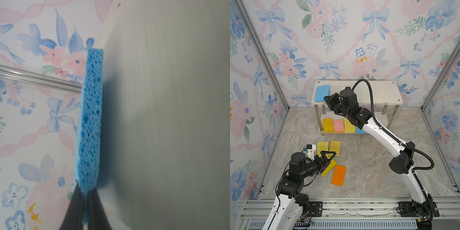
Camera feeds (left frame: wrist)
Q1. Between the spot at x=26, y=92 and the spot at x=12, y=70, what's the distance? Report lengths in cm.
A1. about 9.3 centimetres

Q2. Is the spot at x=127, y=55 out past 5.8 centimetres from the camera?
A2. yes

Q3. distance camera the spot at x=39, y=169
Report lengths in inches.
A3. about 16.0 inches

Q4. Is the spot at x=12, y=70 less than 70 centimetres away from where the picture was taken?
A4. yes

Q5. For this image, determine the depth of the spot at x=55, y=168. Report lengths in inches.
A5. about 17.2 inches

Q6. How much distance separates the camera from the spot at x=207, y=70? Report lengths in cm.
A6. about 5.6 centimetres

